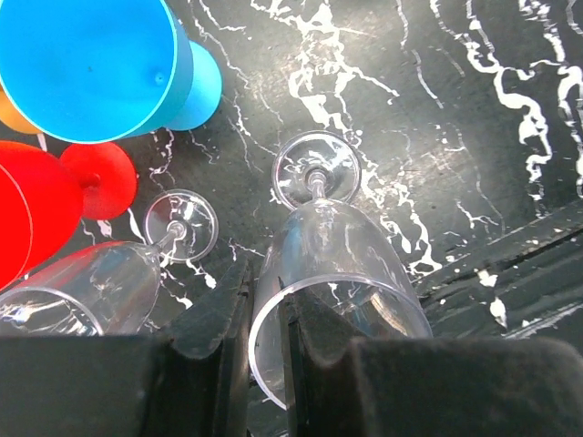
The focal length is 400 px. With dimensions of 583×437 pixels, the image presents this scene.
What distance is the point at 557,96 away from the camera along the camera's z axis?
33.6 cm

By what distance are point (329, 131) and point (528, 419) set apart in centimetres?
32.3

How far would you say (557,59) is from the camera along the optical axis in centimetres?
33.0

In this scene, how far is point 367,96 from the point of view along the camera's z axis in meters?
0.335

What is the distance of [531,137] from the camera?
0.343 metres

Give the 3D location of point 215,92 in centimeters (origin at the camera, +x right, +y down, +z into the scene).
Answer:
(-6.4, -10.5, 32.7)

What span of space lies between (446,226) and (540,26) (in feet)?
0.577

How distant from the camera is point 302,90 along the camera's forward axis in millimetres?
334

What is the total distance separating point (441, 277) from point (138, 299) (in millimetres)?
280

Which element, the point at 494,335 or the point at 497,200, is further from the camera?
the point at 494,335

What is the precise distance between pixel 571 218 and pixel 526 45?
0.514 ft

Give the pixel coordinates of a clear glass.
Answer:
[332,250]

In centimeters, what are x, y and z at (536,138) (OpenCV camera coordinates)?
(20.9, -6.8, 34.3)

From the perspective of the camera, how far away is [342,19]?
32.2 centimetres

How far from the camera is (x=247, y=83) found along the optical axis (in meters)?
0.332

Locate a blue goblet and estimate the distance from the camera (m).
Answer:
(79,64), 0.230 m

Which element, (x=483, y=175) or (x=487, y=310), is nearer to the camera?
(x=483, y=175)

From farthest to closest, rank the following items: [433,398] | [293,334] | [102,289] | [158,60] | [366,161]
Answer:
[366,161], [158,60], [102,289], [293,334], [433,398]

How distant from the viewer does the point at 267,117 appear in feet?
1.109
